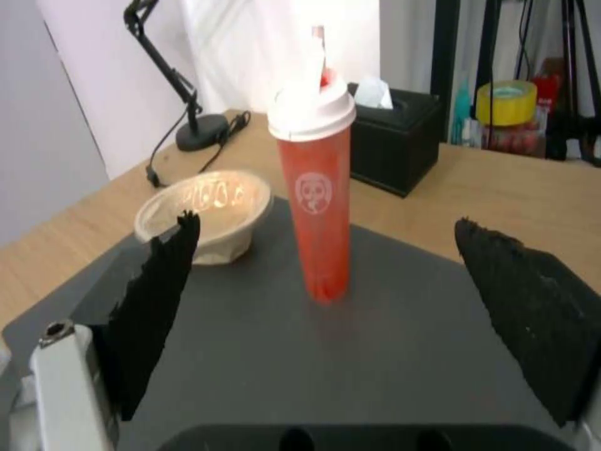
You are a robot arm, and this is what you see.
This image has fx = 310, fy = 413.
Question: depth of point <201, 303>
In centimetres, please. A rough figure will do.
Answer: Around 41 cm

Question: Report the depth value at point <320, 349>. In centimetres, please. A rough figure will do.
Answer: Around 34 cm

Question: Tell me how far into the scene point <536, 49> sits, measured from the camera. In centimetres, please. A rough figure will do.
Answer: Around 213 cm

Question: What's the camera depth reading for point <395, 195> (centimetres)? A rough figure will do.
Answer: Around 52 cm

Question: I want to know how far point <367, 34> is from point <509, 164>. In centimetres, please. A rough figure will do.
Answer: Around 34 cm

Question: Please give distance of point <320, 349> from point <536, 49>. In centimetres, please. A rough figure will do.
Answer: Around 264 cm

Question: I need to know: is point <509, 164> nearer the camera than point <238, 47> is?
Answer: Yep

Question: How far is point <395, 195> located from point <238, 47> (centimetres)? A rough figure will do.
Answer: Around 62 cm

